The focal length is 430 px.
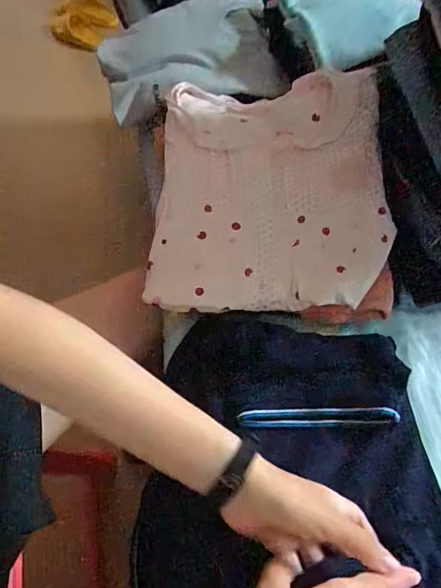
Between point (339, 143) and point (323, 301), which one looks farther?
point (339, 143)

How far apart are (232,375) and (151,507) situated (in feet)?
0.555

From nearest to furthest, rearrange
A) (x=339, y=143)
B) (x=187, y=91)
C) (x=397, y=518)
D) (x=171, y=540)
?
(x=397, y=518) → (x=171, y=540) → (x=339, y=143) → (x=187, y=91)

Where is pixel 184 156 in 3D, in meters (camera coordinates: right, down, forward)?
(-0.042, -0.159, 0.499)

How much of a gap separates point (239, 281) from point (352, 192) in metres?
0.164

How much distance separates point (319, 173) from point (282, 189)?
45 mm

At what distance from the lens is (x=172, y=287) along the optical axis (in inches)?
17.03

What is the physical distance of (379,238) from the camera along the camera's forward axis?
0.456m

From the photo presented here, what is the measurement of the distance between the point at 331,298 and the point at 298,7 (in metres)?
0.391

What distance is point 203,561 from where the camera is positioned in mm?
434

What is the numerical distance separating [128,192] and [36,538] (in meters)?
0.497

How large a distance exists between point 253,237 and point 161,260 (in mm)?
100

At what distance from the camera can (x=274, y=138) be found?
501 millimetres

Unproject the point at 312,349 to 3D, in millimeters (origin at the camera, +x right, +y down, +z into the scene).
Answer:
(95, 57, 446)

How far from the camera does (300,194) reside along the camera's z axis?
1.570 feet

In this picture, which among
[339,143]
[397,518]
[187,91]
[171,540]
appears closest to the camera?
[397,518]

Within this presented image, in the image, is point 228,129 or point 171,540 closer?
point 171,540

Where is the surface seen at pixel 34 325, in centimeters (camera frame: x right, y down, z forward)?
(-12.8, 2.2, 29.2)

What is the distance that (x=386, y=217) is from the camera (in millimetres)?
464

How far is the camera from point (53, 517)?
0.439 meters

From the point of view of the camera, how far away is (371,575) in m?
0.277

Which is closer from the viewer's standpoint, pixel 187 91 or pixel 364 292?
pixel 364 292

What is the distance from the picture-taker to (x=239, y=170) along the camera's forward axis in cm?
48.3
